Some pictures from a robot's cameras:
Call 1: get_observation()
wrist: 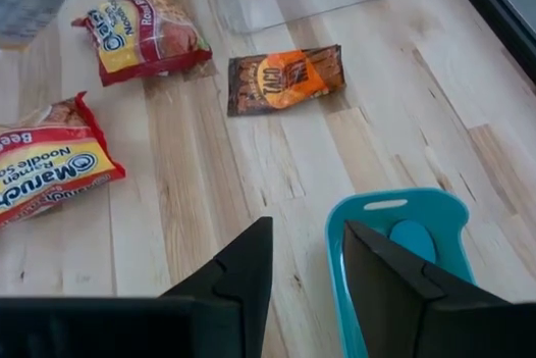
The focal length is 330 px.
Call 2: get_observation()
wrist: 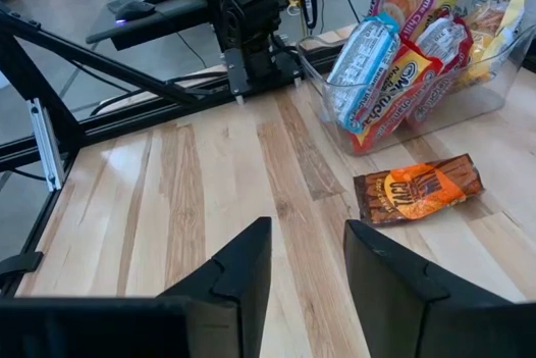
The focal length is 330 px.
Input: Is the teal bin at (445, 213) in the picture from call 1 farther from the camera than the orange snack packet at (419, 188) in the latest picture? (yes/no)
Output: No
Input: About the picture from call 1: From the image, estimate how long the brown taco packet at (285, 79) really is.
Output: About 0.121 meters
